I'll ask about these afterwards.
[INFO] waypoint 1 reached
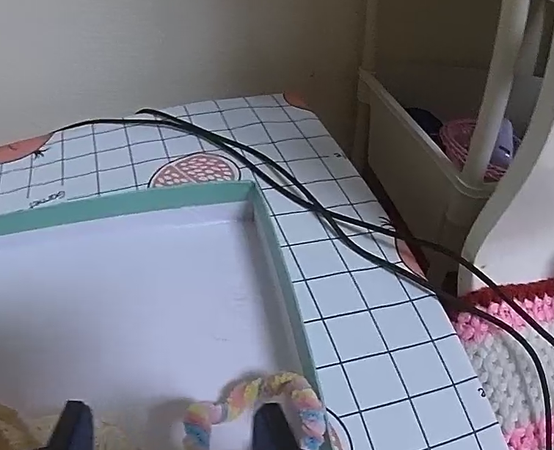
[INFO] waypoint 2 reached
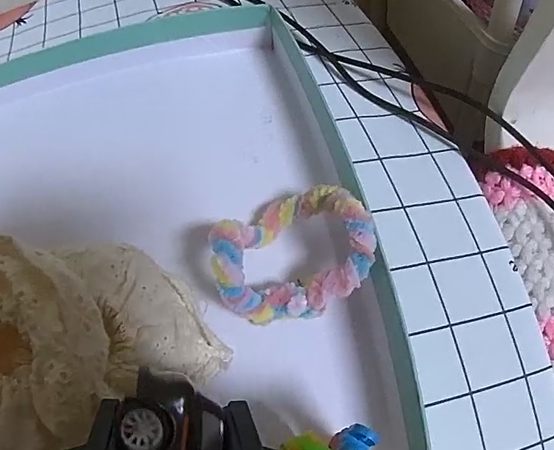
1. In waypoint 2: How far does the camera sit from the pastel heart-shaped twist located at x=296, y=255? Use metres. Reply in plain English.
That's 0.188 m.
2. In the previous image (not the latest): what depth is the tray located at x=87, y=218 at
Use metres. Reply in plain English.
Looks like 0.277 m.
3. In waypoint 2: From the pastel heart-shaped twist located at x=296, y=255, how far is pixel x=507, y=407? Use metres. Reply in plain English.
Approximately 0.111 m.
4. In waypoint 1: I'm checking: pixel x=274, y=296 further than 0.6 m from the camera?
no
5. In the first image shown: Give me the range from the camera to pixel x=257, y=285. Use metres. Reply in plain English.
About 0.260 m from the camera.
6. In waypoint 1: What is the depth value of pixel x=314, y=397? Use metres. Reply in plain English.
The camera is 0.175 m from pixel x=314, y=397.
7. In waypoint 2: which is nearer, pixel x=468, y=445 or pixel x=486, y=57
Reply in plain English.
Closer: pixel x=468, y=445
